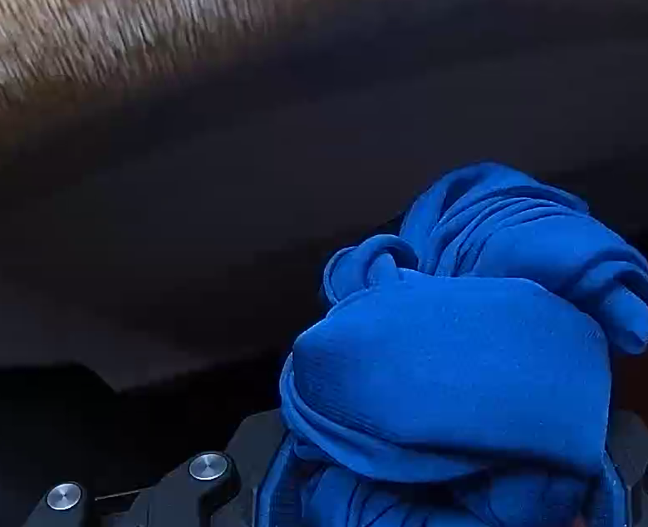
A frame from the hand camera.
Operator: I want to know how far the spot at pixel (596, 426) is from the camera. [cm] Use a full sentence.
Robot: Along the camera's viewing axis, the spot at pixel (596, 426) is 7.6 cm out.
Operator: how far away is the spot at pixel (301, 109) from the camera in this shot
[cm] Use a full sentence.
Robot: The distance between the lens and the spot at pixel (301, 109) is 12.7 cm.
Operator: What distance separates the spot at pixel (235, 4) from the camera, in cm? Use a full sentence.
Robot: From the lens, the spot at pixel (235, 4) is about 9.8 cm away.
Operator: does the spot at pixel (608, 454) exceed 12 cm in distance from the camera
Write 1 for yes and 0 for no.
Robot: 0
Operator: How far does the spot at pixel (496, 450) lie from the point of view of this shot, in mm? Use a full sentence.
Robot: The spot at pixel (496, 450) has a depth from the camera of 75 mm.
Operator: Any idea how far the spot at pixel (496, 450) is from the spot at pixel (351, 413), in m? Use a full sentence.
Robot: The segment joining the spot at pixel (496, 450) and the spot at pixel (351, 413) has a length of 0.025 m.
